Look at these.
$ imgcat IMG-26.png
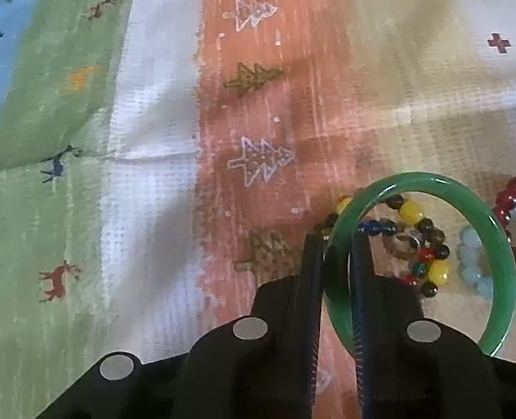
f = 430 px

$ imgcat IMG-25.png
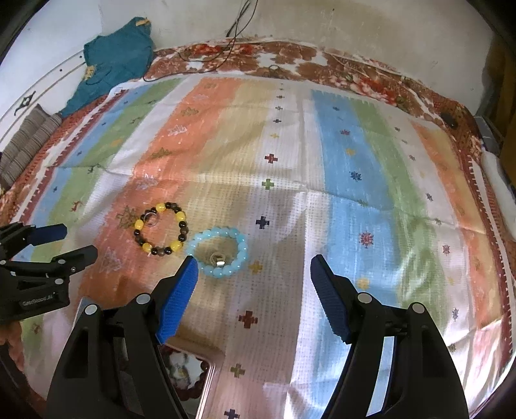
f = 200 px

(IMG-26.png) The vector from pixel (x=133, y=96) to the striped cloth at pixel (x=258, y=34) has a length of 10.5 centimeters.
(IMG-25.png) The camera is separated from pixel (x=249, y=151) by 30.4 centimeters.
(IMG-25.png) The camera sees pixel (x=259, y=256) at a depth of 21.9 centimeters.
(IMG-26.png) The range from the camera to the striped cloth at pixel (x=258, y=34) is 30.4 centimeters.
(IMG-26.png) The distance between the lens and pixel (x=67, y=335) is 23.8 centimeters.
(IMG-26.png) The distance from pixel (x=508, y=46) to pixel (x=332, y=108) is 15.0 centimeters.
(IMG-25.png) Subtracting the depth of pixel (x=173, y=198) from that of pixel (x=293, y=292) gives -6.6 centimeters.
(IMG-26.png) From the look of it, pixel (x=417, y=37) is 28.1 centimeters from the camera.
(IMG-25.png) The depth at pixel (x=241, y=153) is 30.2 centimeters.
